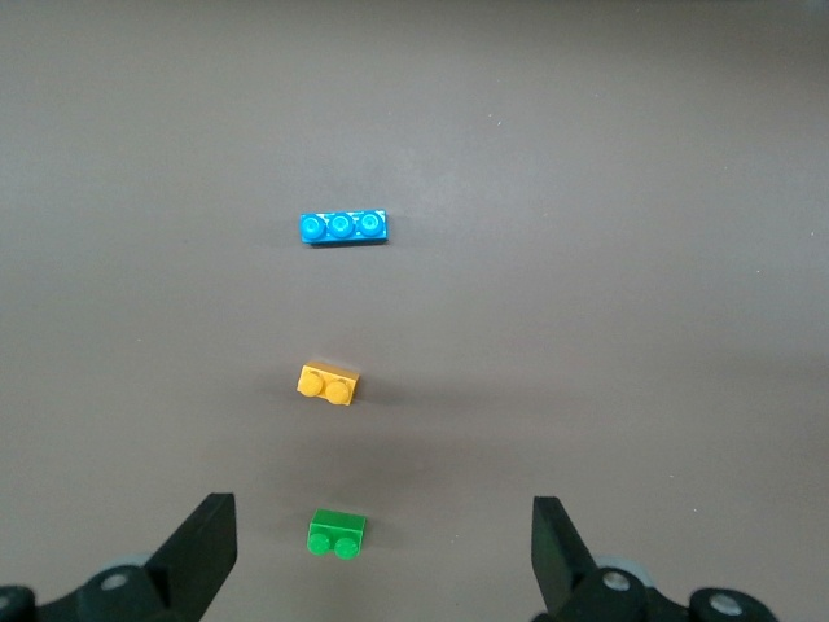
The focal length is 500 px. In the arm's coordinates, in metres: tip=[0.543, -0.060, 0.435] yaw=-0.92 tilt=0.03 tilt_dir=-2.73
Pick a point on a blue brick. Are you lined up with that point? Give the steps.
Blue brick: at (334, 227)
Spot straight below the gripper: (412, 326)
Offset right in the picture ≈ -0.081 m
Offset up in the picture ≈ 0.116 m
Picture right, in the arm's axes = (cos(yaw), sin(yaw)) = (cos(-0.92), sin(-0.92)) = (0.606, -0.796)
Picture up, in the arm's axes = (-sin(yaw), cos(yaw)) = (0.796, 0.606)
Move = offset right × picture right + offset up × picture up = -0.081 × (0.606, -0.796) + 0.116 × (0.796, 0.606) = (0.043, 0.135) m
Goal = tip + move = (0.543, -0.060) + (0.043, 0.135) = (0.586, 0.075) m
Distance to move = √(0.043² + 0.135²) = 0.142 m
Lined up (within 0.02 m)? 0.142 ≥ 0.02, so no
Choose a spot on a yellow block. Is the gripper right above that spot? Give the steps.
Yellow block: at (324, 381)
Spot straight below the gripper: (412, 326)
Offset right in the picture ≈ -0.100 m
Offset up in the picture ≈ -0.055 m
Picture right, in the arm's axes = (cos(yaw), sin(yaw)) = (cos(-0.92), sin(-0.92)) = (0.606, -0.796)
Picture up, in the arm's axes = (-sin(yaw), cos(yaw)) = (0.796, 0.606)
Move = offset right × picture right + offset up × picture up = -0.100 × (0.606, -0.796) + (-0.055) × (0.796, 0.606) = (-0.104, 0.046) m
Goal = tip + move = (0.543, -0.060) + (-0.104, 0.046) = (0.439, -0.014) m
Distance to move = √((-0.104)² + 0.046²) = 0.114 m
Lined up (within 0.02 m)? 0.114 ≥ 0.02, so no
